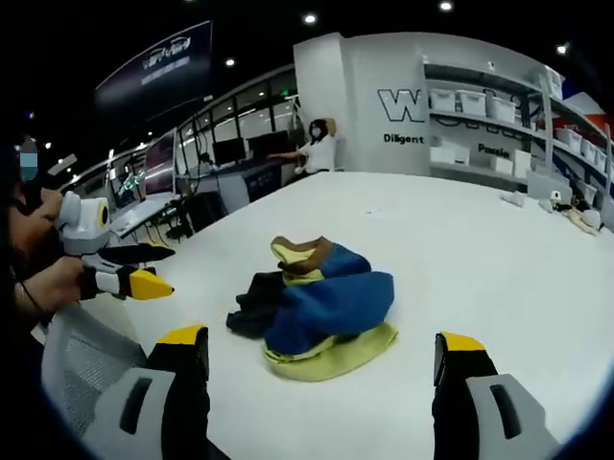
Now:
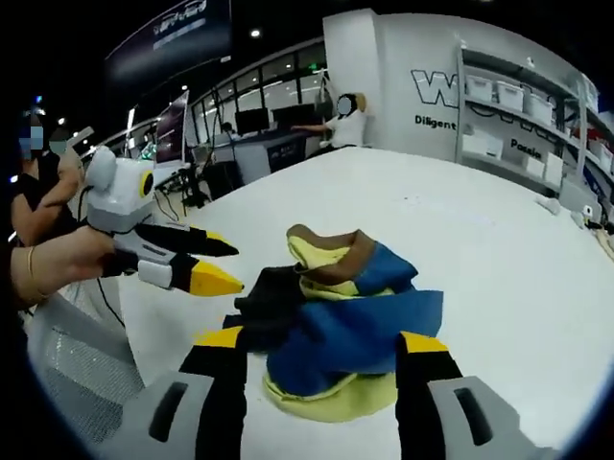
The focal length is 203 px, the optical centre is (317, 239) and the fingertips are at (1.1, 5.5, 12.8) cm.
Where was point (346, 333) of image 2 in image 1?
[318, 305]
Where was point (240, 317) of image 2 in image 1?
[240, 312]
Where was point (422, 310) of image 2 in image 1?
[373, 285]
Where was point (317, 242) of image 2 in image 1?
[293, 248]
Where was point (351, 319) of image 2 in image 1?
[320, 295]
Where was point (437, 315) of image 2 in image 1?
[389, 290]
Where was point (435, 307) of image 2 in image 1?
[385, 284]
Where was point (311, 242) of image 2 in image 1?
[289, 248]
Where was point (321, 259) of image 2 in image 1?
[296, 257]
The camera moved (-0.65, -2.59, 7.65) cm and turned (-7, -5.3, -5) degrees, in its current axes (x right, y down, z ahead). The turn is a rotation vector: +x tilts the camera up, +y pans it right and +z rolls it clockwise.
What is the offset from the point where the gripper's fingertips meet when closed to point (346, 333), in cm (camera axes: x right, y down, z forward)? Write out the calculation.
In image 1: (318, 305)
Lens distortion: too large to triangulate
Depth by eye ~ 12.6 cm
Right of the camera ~ 1.9 cm
Down from the camera ~ 6.4 cm
From the fingertips = (right, down, depth) - fingertips = (1.9, 6.4, 12.6) - (1.1, 5.5, 12.8) = (0.8, 0.9, -0.2) cm
Is that point where the fingertips would close? yes
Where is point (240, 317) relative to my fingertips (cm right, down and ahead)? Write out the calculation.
In image 1: (240, 312)
Lens distortion: small
With the camera's turn undone = (240, 312) rotated by (7, 5.3, 5) degrees = (258, 278)
Parallax in y = 278 - 317 = -39 px
Pixels from centre = 278 - 239 = 39 px
Depth = (focal length * move down - pixels from centre * move ahead) / parallax = (203 * (-2.59) - 39 * 7.65) / (-39) = (-525.77 - 298.35) / (-39) = -824.12 / (-39) = 21.1 cm
Right of the camera ~ -9.0 cm
Down from the camera ~ 9.1 cm
From the fingertips = (right, down, depth) - fingertips = (-9.0, 9.1, 21.1) - (1.1, 5.5, 12.8) = (-10.1, 3.6, 8.3) cm
Is that point where the fingertips would close? no
